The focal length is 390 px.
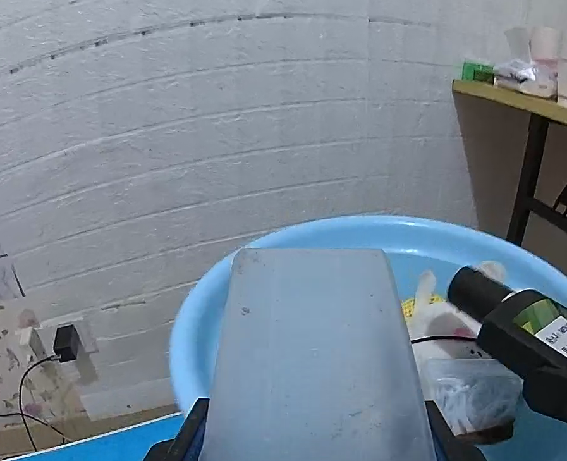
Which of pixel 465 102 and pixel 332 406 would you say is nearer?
pixel 332 406

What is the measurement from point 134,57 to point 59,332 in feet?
1.70

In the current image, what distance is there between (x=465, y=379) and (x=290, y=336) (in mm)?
105

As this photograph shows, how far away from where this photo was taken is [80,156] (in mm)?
570

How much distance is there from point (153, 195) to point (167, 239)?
0.09 meters

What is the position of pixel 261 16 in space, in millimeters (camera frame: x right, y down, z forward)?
(-41, -353, 564)

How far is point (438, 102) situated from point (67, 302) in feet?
2.69

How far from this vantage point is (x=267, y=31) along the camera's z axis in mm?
579

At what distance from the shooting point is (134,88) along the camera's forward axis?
21.91 inches

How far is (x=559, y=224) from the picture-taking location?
2.114ft

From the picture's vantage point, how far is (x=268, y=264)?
136 millimetres

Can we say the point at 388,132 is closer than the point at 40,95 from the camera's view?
No

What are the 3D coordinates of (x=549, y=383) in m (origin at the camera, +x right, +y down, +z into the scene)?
(0.098, 0.052, 0.110)

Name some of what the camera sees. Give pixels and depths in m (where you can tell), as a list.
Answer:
- small clear tub (475, 389)
- translucent plastic box (317, 408): 0.090 m

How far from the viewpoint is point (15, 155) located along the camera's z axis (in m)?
0.53

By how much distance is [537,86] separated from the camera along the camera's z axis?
0.51 metres

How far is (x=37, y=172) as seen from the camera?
0.55 metres

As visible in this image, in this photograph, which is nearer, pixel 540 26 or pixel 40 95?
pixel 40 95
